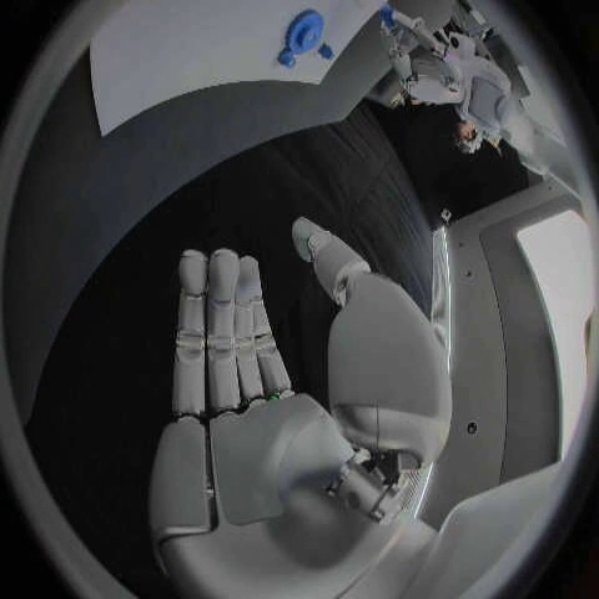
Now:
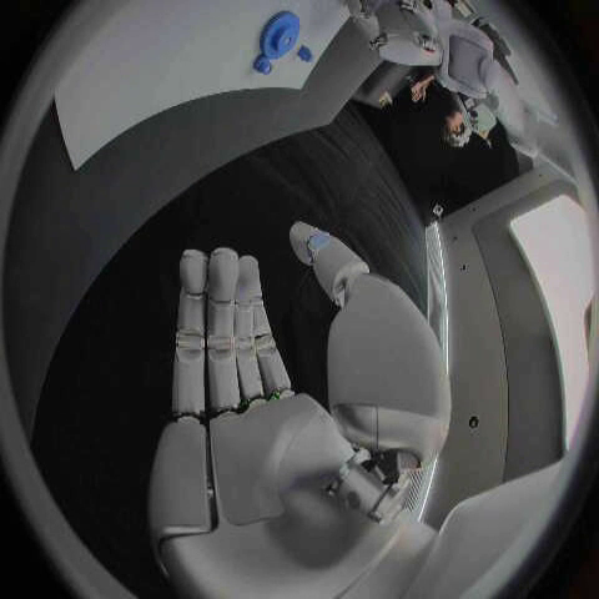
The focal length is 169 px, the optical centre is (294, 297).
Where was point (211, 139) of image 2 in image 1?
[233, 125]
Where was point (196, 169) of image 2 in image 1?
[216, 153]
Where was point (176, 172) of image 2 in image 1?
[198, 154]
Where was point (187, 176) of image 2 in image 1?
[207, 159]
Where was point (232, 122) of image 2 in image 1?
[253, 111]
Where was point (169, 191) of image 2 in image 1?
[189, 172]
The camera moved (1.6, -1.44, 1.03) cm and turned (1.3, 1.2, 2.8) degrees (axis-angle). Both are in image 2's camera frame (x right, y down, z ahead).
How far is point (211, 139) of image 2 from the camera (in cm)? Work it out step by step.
Same point in image 1: (233, 125)
Lens distortion: too large to triangulate
Depth by eye: about 20.3 cm
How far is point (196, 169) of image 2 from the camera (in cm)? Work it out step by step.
Same point in image 1: (216, 153)
Lens distortion: too large to triangulate
Depth by eye: about 23.0 cm
